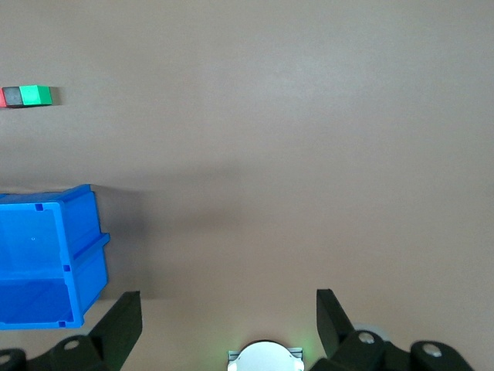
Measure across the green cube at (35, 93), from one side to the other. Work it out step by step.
Real span ≈ 3.6 cm
Edges: (35, 85), (36, 104)
Span in the image = sqrt((36 - 35)^2 + (104 - 85)^2) = 19 px
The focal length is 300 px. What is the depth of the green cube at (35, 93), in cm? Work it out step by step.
Distance from the camera = focal length * real span / span in the image = 300 * 3.6 / 19 = 56.8 cm
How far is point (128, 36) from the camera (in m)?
0.582
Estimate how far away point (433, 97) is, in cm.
59.4
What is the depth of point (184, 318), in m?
0.721
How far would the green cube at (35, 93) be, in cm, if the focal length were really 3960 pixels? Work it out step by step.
Distance from the camera = focal length * real span / span in the image = 3960 * 3.6 / 19 = 750.3 cm
